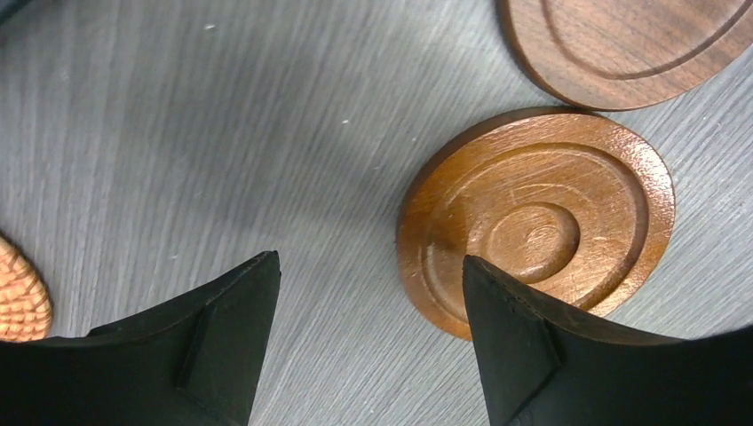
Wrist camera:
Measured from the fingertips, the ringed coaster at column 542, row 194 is 2.8in away.
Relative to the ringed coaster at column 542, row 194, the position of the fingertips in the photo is lower.
